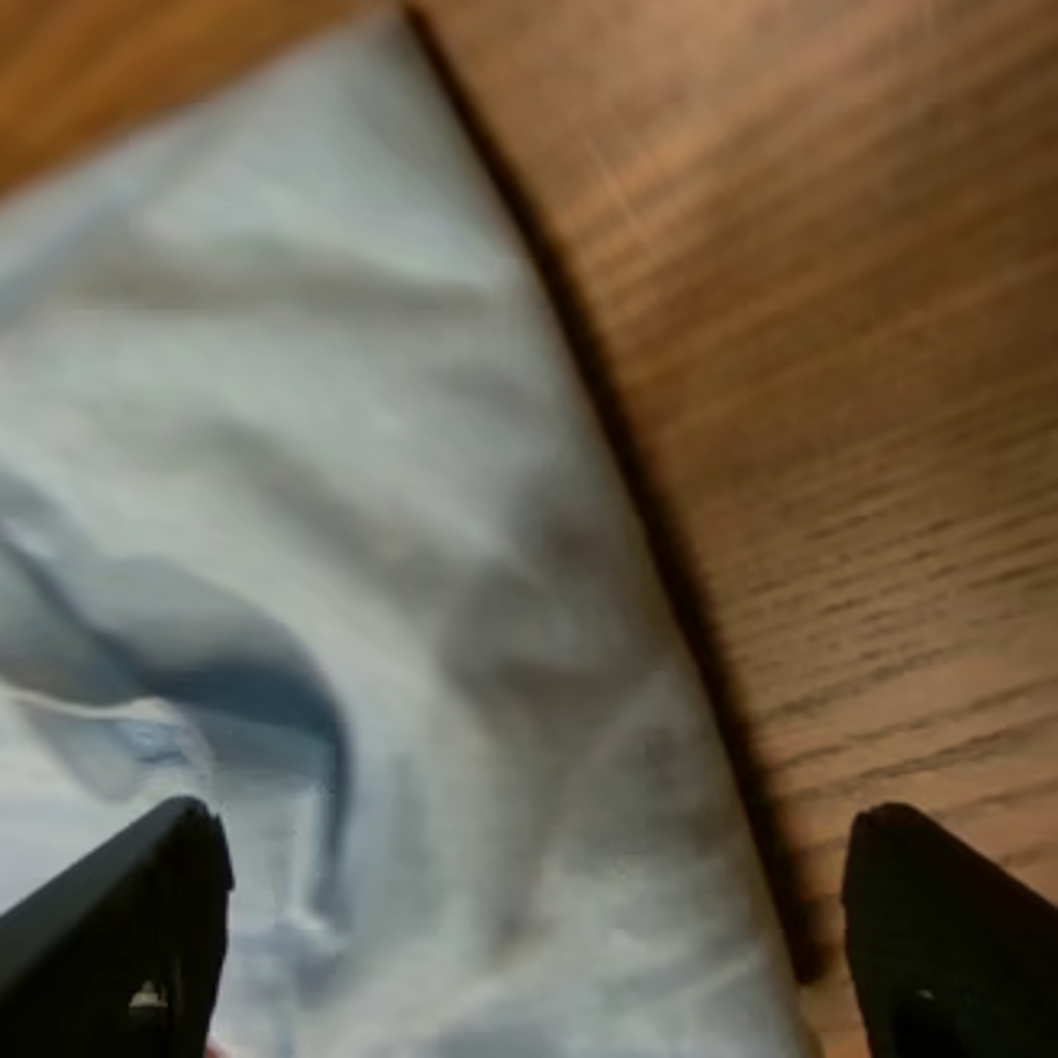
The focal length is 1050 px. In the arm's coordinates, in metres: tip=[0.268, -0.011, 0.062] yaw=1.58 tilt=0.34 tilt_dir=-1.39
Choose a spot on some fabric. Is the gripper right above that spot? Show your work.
Fabric: pixel (114, 514)
Where the gripper would land: (693, 495)
Gap right in the image ≈ -0.094 m
Gap up in the image ≈ -0.013 m
Image right, in the arm's axes = (cos(yaw), sin(yaw)) = (cos(1.58), sin(1.58)) = (-0.009, 1.000)
Image up, in the arm's axes = (-sin(yaw), cos(yaw)) = (-1.000, -0.009)
Move = gap right × image right + gap up × image up = -0.094 × (-0.009, 1.000) + (-0.013) × (-1.000, -0.009) = (0.014, -0.094) m
Target = tip + move = (0.268, -0.011) + (0.014, -0.094) = (0.282, -0.105) m
Length of the move = √(0.014² + (-0.094)²) = 0.095 m
Lined up (within 0.02 m)? 0.095 ≥ 0.02, so no
